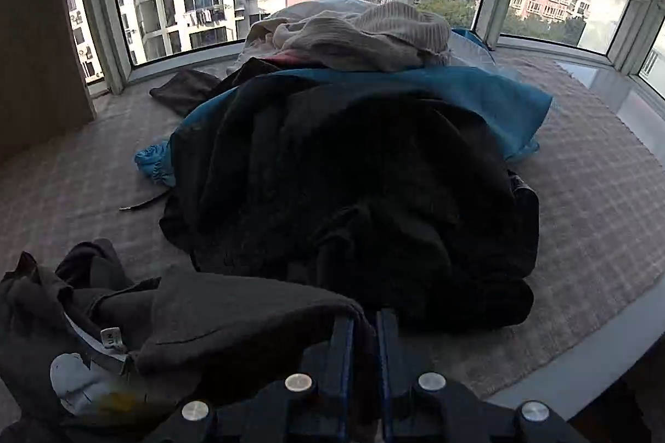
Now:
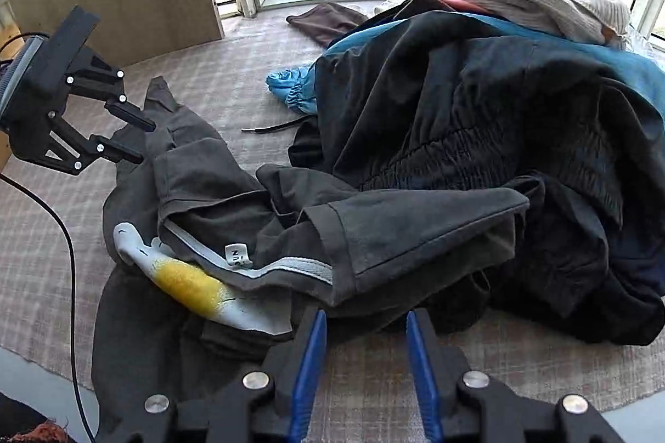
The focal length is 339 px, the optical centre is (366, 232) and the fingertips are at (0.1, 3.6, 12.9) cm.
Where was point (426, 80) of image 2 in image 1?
[253, 143]
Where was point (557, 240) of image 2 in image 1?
[392, 253]
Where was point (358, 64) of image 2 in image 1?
[201, 137]
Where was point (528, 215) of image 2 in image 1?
[356, 239]
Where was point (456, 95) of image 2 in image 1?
[277, 152]
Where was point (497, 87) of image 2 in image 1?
[311, 137]
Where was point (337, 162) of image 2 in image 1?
[197, 229]
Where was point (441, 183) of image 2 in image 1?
[277, 230]
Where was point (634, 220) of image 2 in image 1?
[479, 215]
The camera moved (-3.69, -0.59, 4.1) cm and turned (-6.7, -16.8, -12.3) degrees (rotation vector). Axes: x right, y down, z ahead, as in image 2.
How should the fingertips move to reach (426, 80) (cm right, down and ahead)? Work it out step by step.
Match in image 1: (253, 143)
Lens distortion: too large to triangulate
Estimated depth ~ 21.7 cm
Right of the camera ~ 4.2 cm
Down from the camera ~ -10.6 cm
From the fingertips = (right, down, depth) - fingertips = (4.2, -10.6, 21.7) - (0.1, 3.6, 12.9) = (4.1, -14.2, 8.8) cm
Between the fingers? no
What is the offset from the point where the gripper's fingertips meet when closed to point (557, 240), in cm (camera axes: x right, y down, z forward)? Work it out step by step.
Match in image 1: (392, 253)
Lens distortion: too large to triangulate
Estimated depth ~ 21.4 cm
Right of the camera ~ 13.6 cm
Down from the camera ~ 0.6 cm
From the fingertips = (right, down, depth) - fingertips = (13.6, 0.6, 21.4) - (0.1, 3.6, 12.9) = (13.5, -3.0, 8.5) cm
Between the fingers? no
